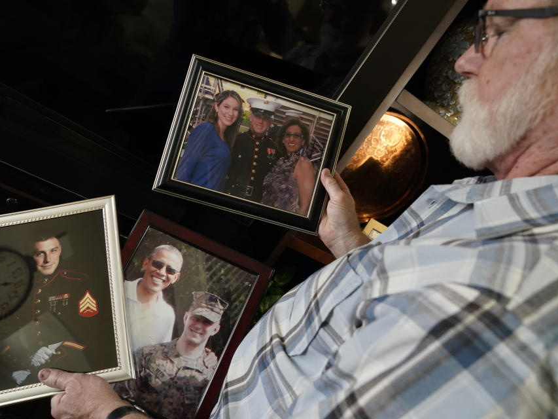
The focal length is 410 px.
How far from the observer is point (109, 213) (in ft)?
3.28

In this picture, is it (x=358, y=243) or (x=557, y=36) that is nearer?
(x=557, y=36)

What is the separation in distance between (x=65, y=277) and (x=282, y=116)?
0.66m

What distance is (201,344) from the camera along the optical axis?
1063mm

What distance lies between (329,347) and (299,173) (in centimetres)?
50

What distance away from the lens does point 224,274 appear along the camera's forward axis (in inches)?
44.0

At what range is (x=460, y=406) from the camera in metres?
0.49

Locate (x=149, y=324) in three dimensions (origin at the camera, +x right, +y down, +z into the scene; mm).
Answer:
(-329, 292, 1043)

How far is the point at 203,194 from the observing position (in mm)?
1018

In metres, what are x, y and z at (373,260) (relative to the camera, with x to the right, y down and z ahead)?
(0.16, 0.09, 0.69)

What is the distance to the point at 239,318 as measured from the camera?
1098mm

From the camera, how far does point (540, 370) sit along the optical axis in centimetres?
47

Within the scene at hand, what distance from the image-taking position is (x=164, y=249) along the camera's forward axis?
110 centimetres

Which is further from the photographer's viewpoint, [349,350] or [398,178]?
[398,178]

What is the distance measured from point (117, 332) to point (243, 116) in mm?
602

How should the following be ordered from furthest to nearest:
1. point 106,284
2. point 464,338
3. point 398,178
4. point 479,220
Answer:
point 398,178 > point 106,284 > point 479,220 > point 464,338

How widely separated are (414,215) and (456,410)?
44 cm

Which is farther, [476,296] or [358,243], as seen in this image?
[358,243]

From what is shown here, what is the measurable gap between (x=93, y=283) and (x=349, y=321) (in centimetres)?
63

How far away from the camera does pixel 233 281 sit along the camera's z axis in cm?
112

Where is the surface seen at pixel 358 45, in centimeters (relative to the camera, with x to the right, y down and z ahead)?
(20, -42, 105)

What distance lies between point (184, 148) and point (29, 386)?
24.9 inches

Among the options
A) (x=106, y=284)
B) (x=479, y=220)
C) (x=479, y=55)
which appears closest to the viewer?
(x=479, y=220)
